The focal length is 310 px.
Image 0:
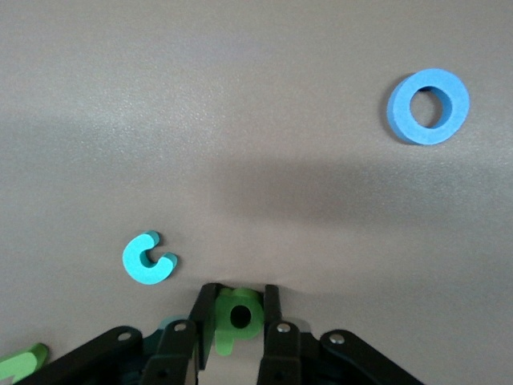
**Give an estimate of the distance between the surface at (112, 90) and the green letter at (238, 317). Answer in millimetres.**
approximately 126mm

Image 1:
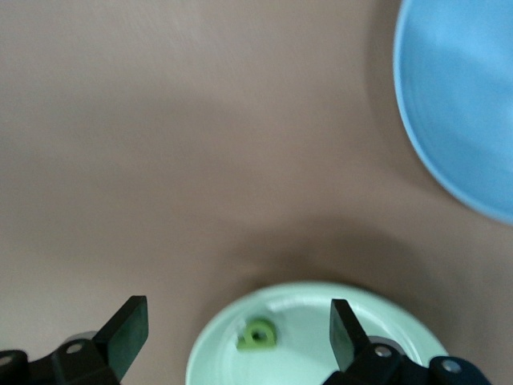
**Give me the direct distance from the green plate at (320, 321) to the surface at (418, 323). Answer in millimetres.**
approximately 66mm

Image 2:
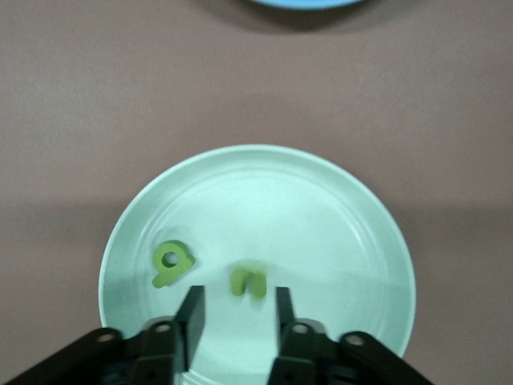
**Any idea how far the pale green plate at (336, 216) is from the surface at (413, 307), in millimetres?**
approximately 72mm

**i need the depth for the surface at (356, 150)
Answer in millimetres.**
approximately 206mm

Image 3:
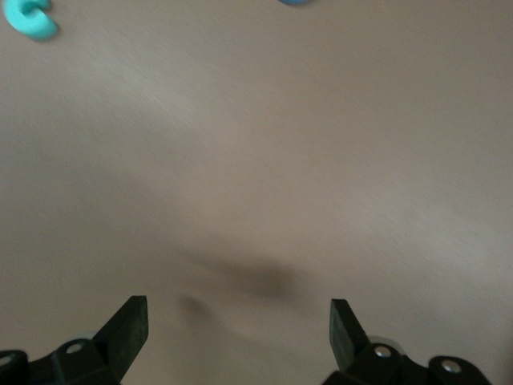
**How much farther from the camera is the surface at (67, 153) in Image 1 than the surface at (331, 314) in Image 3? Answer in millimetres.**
94mm

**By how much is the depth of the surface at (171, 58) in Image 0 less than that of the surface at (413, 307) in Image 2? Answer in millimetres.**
45mm

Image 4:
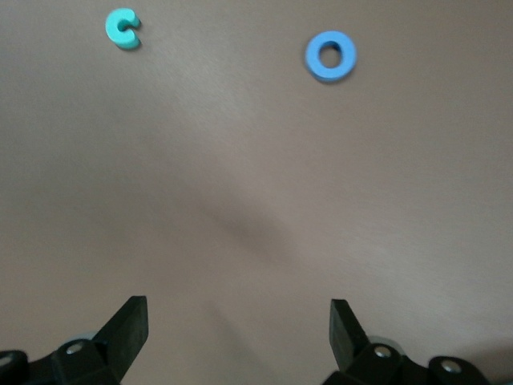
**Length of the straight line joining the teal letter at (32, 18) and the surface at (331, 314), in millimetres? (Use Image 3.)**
approximately 224mm

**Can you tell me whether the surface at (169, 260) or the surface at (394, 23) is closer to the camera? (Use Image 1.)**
the surface at (394, 23)

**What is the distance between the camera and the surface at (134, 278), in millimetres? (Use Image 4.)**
approximately 227mm

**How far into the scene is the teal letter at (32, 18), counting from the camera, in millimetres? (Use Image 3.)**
approximately 172mm

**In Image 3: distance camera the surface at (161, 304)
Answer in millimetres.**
approximately 180mm

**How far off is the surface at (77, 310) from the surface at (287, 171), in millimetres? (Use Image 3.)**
approximately 147mm

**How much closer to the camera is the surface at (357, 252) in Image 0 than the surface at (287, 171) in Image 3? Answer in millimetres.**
24mm

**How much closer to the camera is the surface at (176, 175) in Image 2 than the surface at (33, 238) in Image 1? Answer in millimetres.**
74mm

